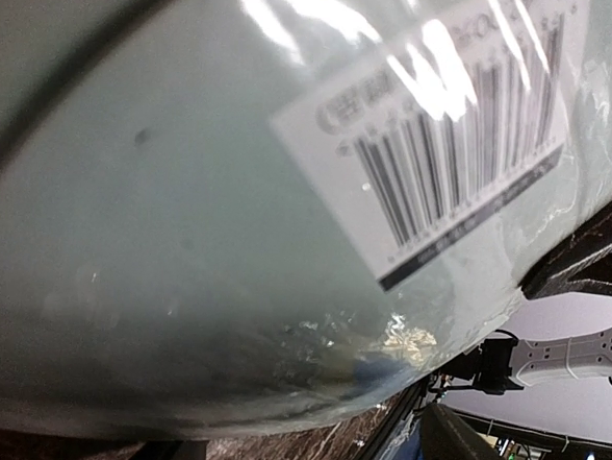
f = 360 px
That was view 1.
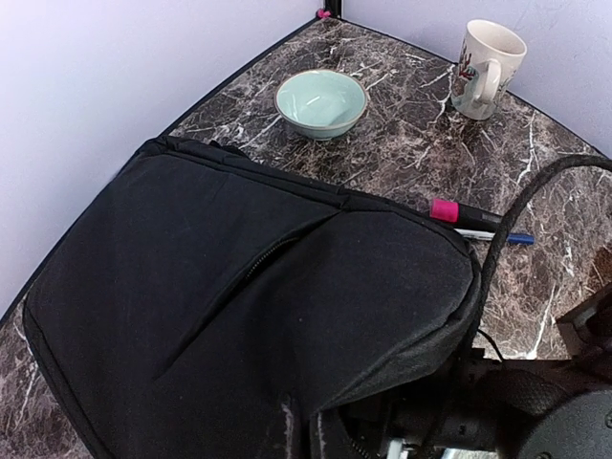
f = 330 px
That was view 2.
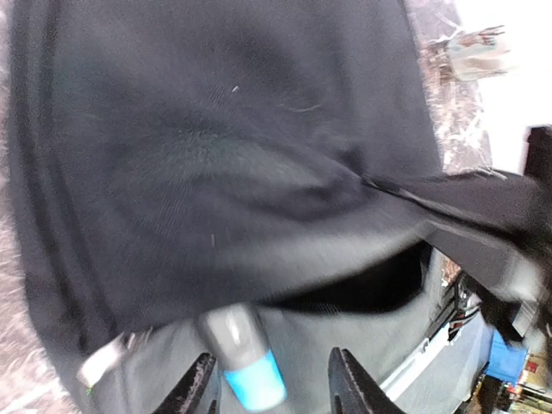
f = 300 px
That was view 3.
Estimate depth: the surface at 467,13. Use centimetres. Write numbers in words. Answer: forty-three centimetres
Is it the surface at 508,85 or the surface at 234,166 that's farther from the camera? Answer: the surface at 508,85
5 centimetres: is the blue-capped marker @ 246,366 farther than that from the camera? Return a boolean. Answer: true
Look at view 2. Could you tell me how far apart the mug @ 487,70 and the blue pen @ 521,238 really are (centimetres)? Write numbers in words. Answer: twenty-two centimetres
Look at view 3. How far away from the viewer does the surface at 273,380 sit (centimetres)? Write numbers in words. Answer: fourteen centimetres
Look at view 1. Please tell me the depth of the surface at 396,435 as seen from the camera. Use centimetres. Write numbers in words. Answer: thirty-six centimetres
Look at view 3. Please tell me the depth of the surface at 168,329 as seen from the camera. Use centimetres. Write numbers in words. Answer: twelve centimetres
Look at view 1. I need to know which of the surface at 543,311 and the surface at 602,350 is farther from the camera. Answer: the surface at 543,311
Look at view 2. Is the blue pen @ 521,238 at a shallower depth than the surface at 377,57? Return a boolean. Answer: true
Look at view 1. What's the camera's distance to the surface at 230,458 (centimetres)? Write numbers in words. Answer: ten centimetres
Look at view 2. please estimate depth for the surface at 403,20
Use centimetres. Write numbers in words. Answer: fifty-eight centimetres
